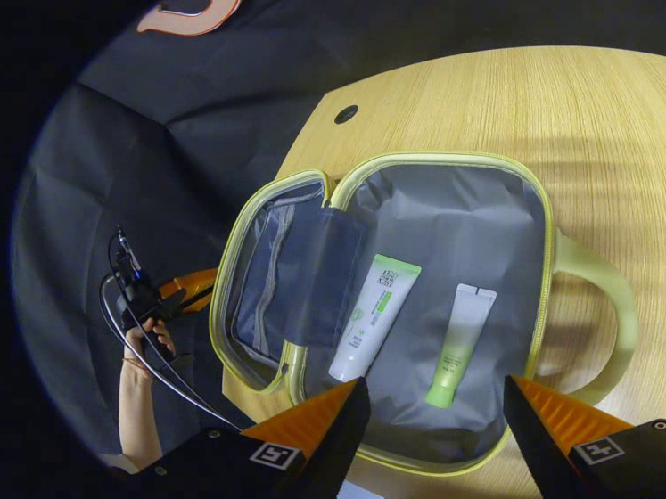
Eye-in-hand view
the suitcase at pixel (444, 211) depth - 28.0 centimeters.
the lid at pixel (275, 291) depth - 40.8 centimeters.
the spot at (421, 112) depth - 37.4 centimeters.
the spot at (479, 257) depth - 23.8 centimeters.
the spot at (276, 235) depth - 43.9 centimeters.
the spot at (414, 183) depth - 28.5 centimeters.
